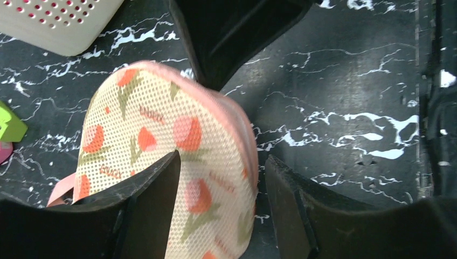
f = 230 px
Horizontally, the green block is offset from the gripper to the left.
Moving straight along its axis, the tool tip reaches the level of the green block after 12.0 centimetres.
